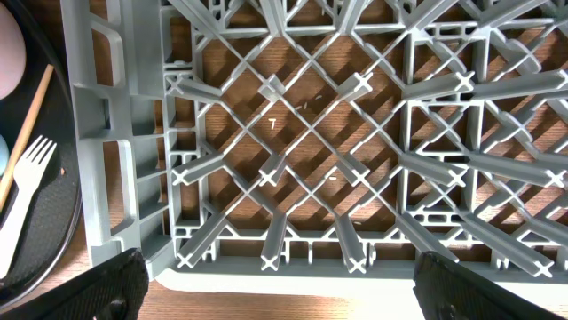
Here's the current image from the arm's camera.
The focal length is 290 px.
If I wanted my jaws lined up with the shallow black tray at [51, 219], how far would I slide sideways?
Left by 23 centimetres.
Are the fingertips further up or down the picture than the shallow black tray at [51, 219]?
Down.
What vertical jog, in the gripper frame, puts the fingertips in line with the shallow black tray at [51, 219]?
Down by 10 centimetres.
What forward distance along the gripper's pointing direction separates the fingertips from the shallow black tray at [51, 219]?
About 16 centimetres.
